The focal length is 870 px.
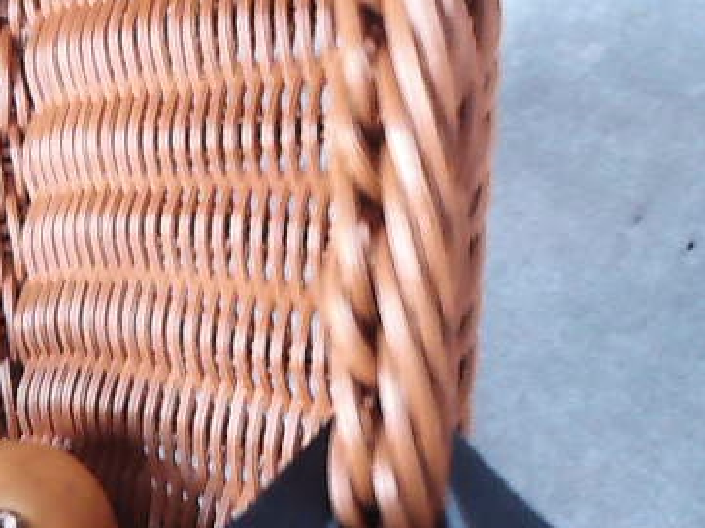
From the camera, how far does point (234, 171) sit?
0.612 feet

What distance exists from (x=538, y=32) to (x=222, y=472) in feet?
0.967

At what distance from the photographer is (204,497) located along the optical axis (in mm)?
185

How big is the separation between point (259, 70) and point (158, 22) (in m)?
0.033

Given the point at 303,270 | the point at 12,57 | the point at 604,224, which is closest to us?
the point at 303,270

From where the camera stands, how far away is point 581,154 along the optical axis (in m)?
0.380

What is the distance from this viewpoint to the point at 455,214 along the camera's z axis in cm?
9.0

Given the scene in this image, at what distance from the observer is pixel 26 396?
224 millimetres

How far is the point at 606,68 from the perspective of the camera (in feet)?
1.271

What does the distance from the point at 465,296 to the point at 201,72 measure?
0.386ft

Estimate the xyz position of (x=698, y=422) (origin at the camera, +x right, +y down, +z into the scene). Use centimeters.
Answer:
(13.2, 6.0, 32.8)

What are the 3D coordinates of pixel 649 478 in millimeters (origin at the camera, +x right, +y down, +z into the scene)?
(113, 82, 330)

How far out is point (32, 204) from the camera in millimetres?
227

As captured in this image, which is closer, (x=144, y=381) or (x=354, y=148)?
(x=354, y=148)

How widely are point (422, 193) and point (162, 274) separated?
11.9 cm

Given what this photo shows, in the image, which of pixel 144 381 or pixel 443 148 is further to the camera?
pixel 144 381

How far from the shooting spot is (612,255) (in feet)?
1.186

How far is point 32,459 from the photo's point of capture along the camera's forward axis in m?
0.184

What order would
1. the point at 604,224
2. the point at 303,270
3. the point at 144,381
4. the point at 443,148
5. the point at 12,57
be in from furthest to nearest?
the point at 604,224
the point at 12,57
the point at 144,381
the point at 303,270
the point at 443,148

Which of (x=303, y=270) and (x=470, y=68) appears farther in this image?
(x=303, y=270)

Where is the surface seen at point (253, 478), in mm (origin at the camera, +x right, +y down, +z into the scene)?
(-20, 43, 178)

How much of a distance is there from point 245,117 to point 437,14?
0.104 meters

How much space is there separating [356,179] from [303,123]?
0.089 m
